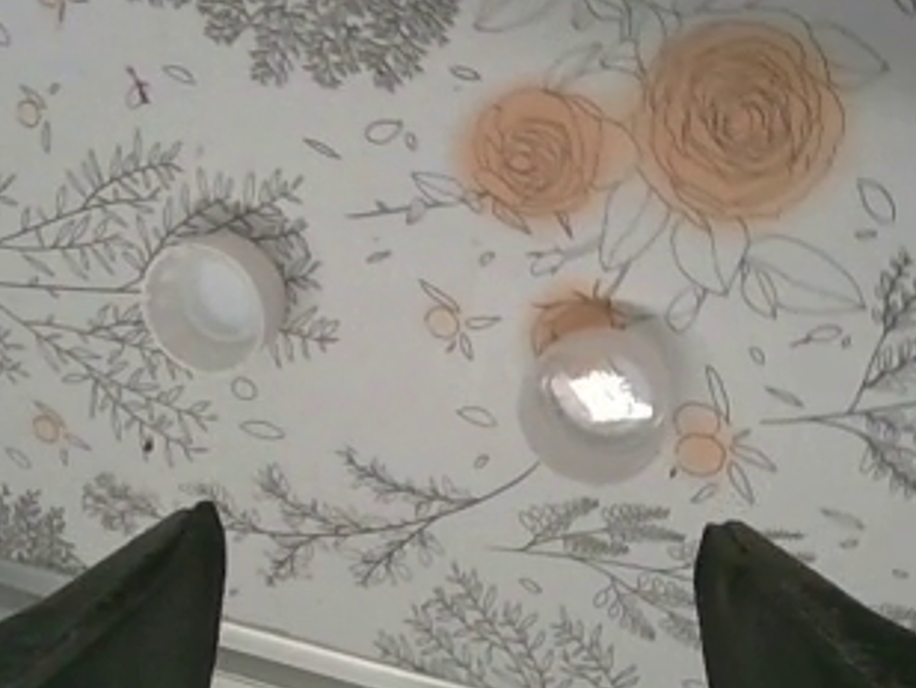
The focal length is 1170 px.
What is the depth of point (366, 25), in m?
0.24
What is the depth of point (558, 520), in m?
0.27
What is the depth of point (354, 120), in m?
0.25
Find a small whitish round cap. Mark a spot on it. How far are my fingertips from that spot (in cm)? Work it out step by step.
Where the fingertips would meet: at (457, 537), depth ≈ 14.9 cm
Small whitish round cap: at (211, 289), depth ≈ 26.8 cm
Forward = object depth - fingertip depth = 26.8 - 14.9 = 11.9 cm
Right of the fingertips ≈ -5.8 cm
Down from the fingertips ≈ -4.2 cm
Distance = √(forward² + right² + down²) = √(11.9² + (-5.8)² + (-4.2)²) = 13.9 cm
